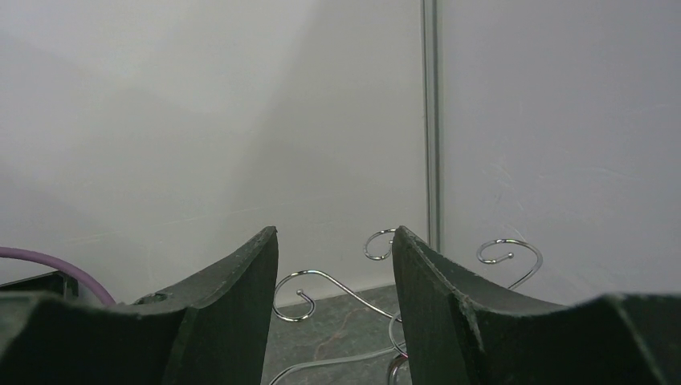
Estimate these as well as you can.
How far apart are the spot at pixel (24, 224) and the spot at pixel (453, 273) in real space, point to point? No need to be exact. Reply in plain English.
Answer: I get 0.86 m.
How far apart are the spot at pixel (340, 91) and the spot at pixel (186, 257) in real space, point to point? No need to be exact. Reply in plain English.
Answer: I get 0.47 m.
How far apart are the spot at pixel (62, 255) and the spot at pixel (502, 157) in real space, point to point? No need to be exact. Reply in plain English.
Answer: I get 0.84 m.
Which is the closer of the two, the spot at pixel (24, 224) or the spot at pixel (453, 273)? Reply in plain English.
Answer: The spot at pixel (453, 273) sits closer.
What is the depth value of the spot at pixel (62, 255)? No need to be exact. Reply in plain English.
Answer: About 0.70 m.
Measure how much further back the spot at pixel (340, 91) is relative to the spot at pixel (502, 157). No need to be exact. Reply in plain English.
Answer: Estimated 0.16 m.
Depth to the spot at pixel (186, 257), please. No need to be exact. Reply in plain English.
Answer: That's 0.74 m.
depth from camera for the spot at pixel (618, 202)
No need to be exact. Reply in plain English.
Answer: 0.33 m or so.
